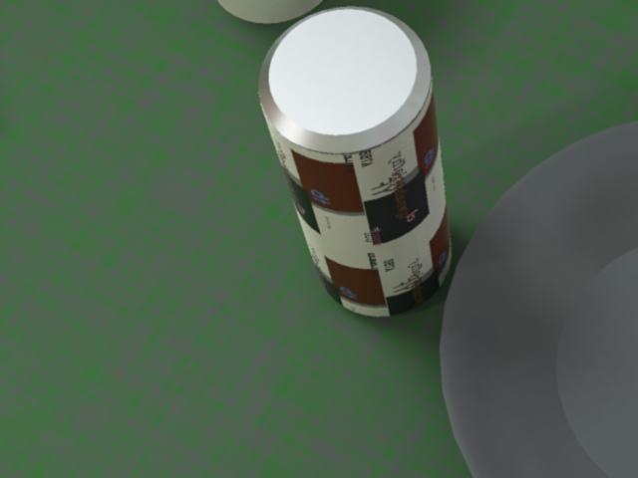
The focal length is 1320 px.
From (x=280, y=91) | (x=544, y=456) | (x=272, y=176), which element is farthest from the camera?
(x=272, y=176)

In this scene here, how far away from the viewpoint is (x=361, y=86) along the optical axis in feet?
1.303

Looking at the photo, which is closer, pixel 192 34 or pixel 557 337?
pixel 557 337

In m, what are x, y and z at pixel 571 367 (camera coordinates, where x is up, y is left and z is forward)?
(-0.047, -0.093, 0.485)

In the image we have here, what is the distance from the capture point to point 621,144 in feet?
1.648

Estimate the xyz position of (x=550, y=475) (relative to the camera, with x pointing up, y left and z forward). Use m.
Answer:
(-0.082, -0.081, 0.461)

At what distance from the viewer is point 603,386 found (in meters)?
0.480

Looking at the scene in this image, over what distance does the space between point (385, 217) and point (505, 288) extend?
0.079 meters

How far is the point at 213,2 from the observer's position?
0.586 m

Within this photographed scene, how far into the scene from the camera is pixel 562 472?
463mm

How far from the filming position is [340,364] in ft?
1.649

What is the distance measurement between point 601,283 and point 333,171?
14.4cm

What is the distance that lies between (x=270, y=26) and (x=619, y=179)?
16.9cm

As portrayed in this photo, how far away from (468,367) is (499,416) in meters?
0.020

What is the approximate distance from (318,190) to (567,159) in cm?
12.6

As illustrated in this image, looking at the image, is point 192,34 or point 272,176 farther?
point 192,34

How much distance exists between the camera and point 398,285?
1.576 feet

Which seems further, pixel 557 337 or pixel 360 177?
pixel 557 337

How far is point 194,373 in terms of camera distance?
509mm

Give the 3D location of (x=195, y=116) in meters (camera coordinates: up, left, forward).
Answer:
(0.052, 0.052, 0.561)

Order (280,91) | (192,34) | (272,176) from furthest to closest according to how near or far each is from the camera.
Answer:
(192,34) > (272,176) > (280,91)

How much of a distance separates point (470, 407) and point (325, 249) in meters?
0.075

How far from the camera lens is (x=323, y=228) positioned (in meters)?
0.446
